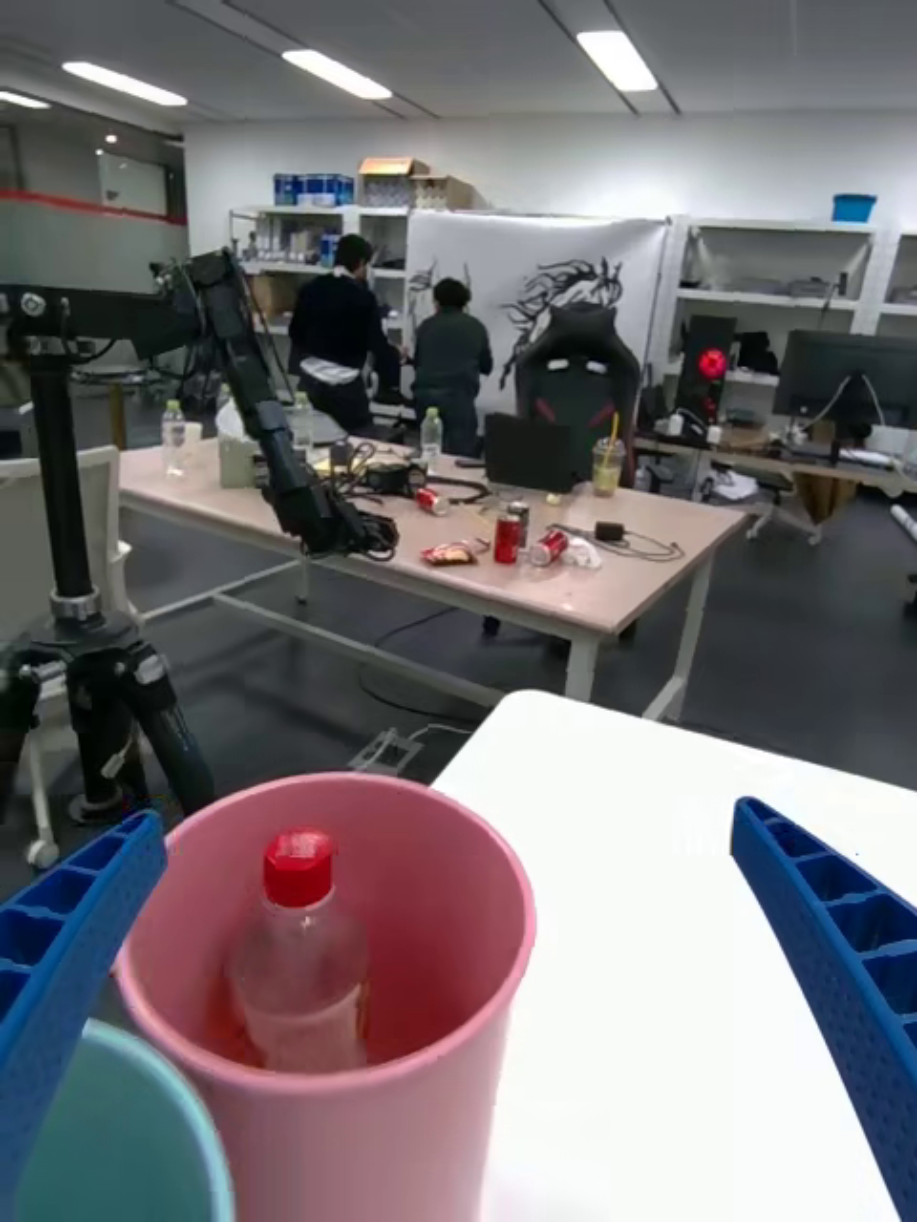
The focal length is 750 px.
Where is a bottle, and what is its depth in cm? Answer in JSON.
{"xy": [300, 965], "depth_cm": 33.6}
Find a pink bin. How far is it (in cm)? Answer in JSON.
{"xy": [411, 1070], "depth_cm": 23.8}
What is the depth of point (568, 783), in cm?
75.8
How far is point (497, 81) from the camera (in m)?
5.53
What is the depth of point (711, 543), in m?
1.90
